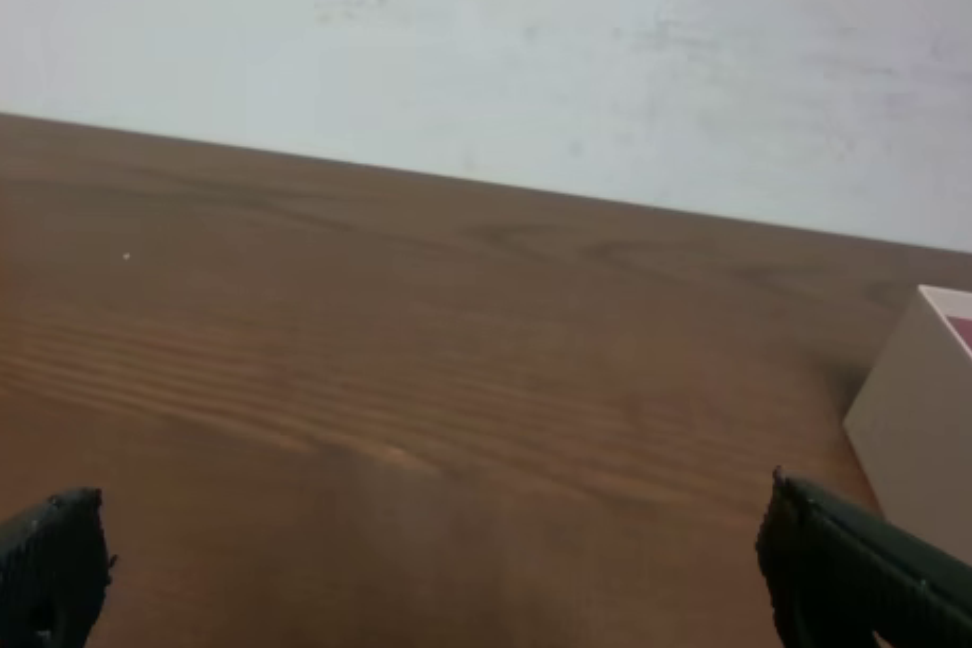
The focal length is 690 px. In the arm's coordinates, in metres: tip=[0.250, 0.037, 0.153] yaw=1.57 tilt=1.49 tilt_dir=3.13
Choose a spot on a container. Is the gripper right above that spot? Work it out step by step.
Container: pixel (947, 423)
Going straight down, the gripper lands: below the picture
Offset right in the picture: about 0.233 m
Offset up in the picture: about 0.150 m
Picture right, in the arm's axes = (cos(yaw), sin(yaw)) = (cos(1.57), sin(1.57)) = (0.001, 1.000)
Picture up, in the arm's axes = (-sin(yaw), cos(yaw)) = (-1.000, 0.001)
Move = offset right * picture right + offset up * picture up = 0.233 * (0.001, 1.000) + 0.150 * (-1.000, 0.001) = (-0.150, 0.233) m
Target = tip + move = (0.250, 0.037) + (-0.150, 0.233) = (0.100, 0.270) m
Distance to move = sqrt((-0.150)^2 + 0.233^2) = 0.277 m
Lined up (within 0.02 m)? 0.277 >= 0.02, so no
